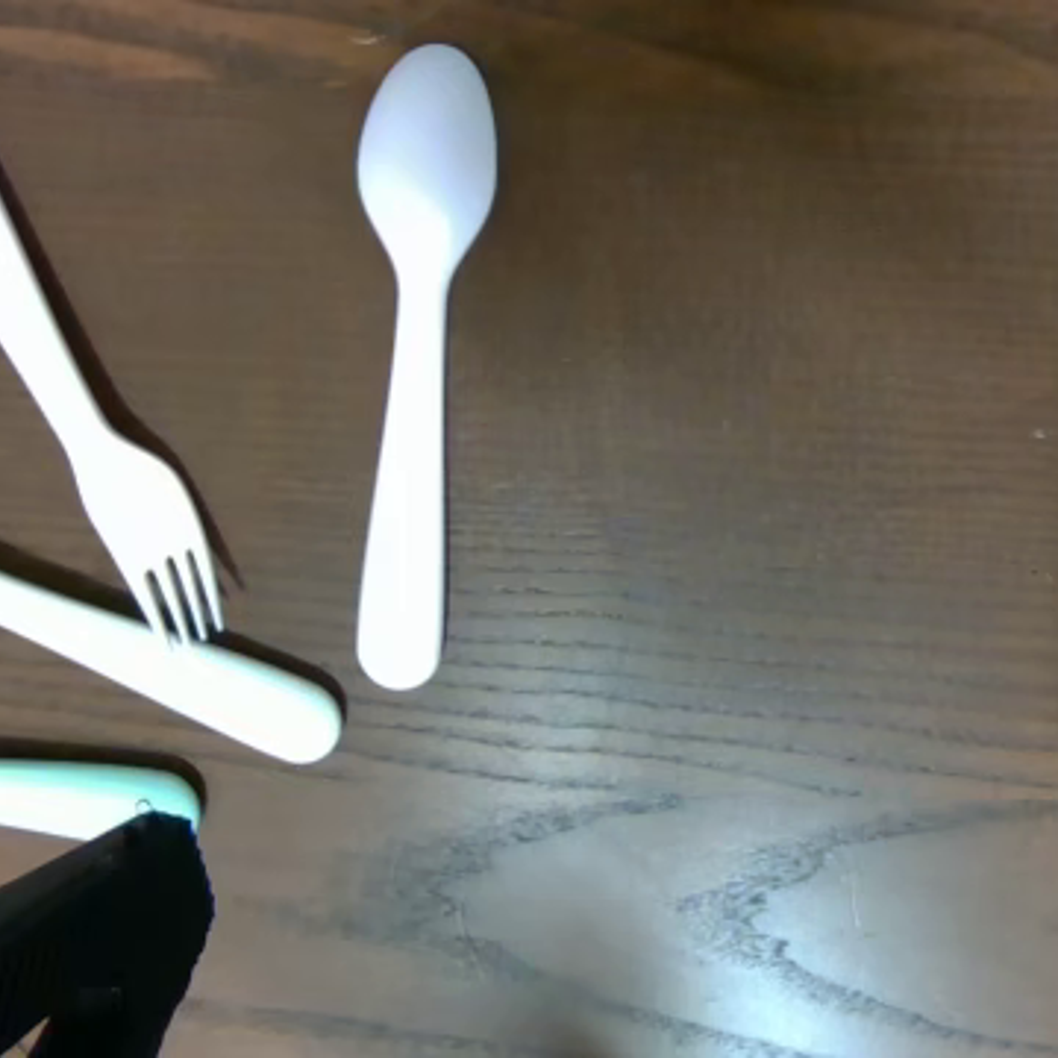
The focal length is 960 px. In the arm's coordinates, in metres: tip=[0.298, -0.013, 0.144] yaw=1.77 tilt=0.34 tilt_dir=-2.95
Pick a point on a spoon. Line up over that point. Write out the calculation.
Spoon: at (72, 797)
Going straight down, the gripper lands at: (629, 593)
Error right in the picture ≈ -0.148 m
Error up in the picture ≈ -0.058 m
Picture right, in the arm's axes = (cos(yaw), sin(yaw)) = (cos(1.77), sin(1.77)) = (-0.198, 0.980)
Picture up, in the arm's axes = (-sin(yaw), cos(yaw)) = (-0.980, -0.198)
Move = error right * picture right + error up * picture up = -0.148 * (-0.198, 0.980) + (-0.058) * (-0.980, -0.198) = (0.086, -0.134) m
Goal = tip + move = (0.298, -0.013) + (0.086, -0.134) = (0.384, -0.147) m
Length of the move = sqrt(0.086^2 + (-0.134)^2) = 0.159 m
Already lined up (within 0.02 m)? 0.159 >= 0.02, so no
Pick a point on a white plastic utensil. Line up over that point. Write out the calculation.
White plastic utensil: at (136, 498)
Going straight down, the gripper lands at: (629, 593)
Error right in the picture ≈ -0.125 m
Error up in the picture ≈ 0.023 m
Picture right, in the arm's axes = (cos(yaw), sin(yaw)) = (cos(1.77), sin(1.77)) = (-0.198, 0.980)
Picture up, in the arm's axes = (-sin(yaw), cos(yaw)) = (-0.980, -0.198)
Move = error right * picture right + error up * picture up = -0.125 * (-0.198, 0.980) + 0.023 * (-0.980, -0.198) = (0.002, -0.127) m
Goal = tip + move = (0.298, -0.013) + (0.002, -0.127) = (0.300, -0.140) m
Length of the move = sqrt(0.002^2 + (-0.127)^2) = 0.127 m
Already lined up (within 0.02 m)? 0.127 >= 0.02, so no
